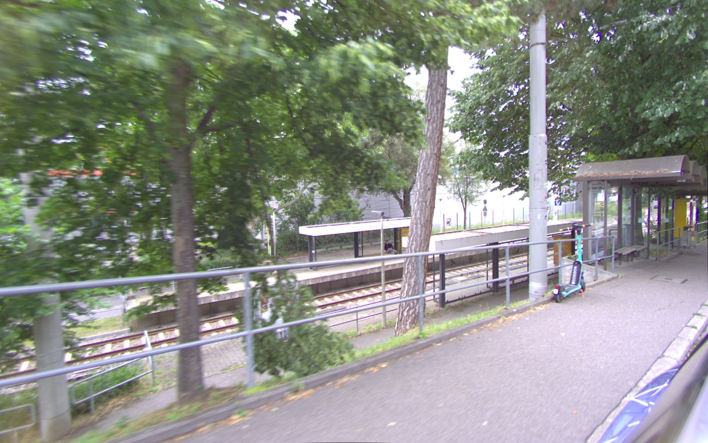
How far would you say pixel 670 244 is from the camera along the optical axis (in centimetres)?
1550

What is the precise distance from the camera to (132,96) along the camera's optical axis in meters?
2.99

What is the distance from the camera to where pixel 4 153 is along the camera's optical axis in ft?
9.56

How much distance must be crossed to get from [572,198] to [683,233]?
170 inches

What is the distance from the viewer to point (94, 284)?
413 cm

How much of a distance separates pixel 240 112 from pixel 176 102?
0.55 metres

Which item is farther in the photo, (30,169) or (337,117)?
(30,169)

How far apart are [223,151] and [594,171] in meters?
9.12

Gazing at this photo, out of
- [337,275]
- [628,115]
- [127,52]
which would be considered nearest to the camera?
[127,52]

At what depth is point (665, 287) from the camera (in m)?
7.22

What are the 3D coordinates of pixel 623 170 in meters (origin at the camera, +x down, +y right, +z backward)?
(-1.06, 6.36, -8.50)

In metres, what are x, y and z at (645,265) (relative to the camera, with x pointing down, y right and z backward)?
(1.27, 8.13, -10.06)

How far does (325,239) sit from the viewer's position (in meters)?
36.2

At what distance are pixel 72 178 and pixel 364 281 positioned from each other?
70.5 feet

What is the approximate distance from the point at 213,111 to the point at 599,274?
30.6ft

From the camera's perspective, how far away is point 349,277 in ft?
77.1

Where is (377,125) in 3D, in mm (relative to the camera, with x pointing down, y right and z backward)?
(-826, 260, -3427)

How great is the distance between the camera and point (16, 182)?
3.17 meters

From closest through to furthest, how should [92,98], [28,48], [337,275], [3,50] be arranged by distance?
[28,48]
[3,50]
[92,98]
[337,275]

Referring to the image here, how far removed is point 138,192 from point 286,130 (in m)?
1.53

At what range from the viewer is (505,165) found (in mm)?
14772

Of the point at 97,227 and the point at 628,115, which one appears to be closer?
the point at 97,227

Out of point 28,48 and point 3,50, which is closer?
point 28,48
